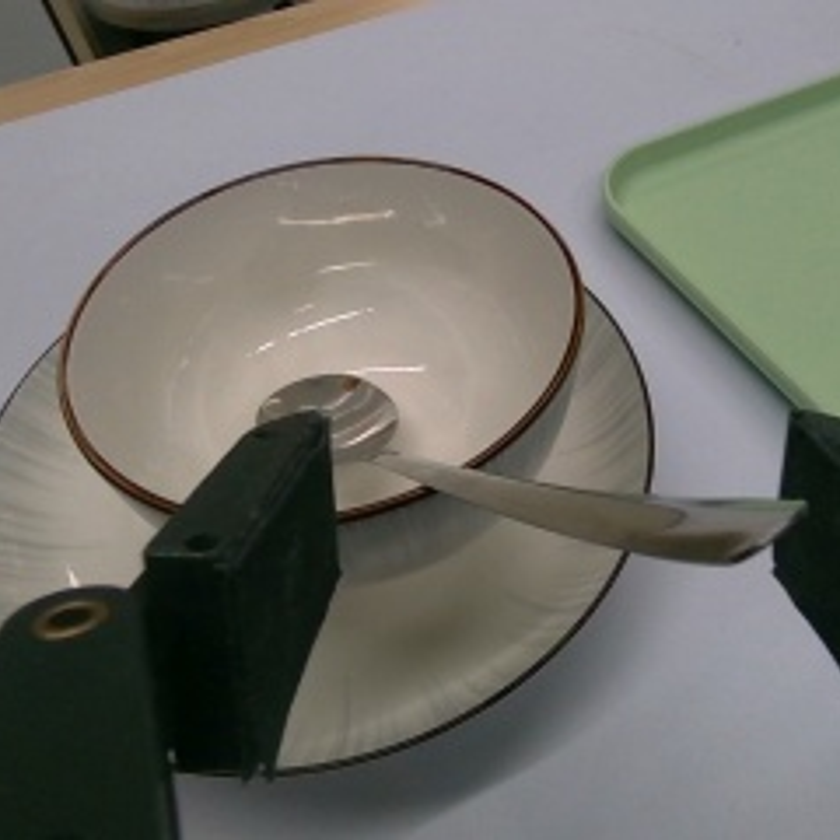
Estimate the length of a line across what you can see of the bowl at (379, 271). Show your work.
True size: about 11.5 cm
Edge pixels: (63, 353), (582, 301)
Size in pixels = sqrt((582 - 63)^2 + (353 - 301)^2) = 522 px
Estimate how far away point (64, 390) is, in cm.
16.0
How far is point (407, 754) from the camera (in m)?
0.178
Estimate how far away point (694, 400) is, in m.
0.237
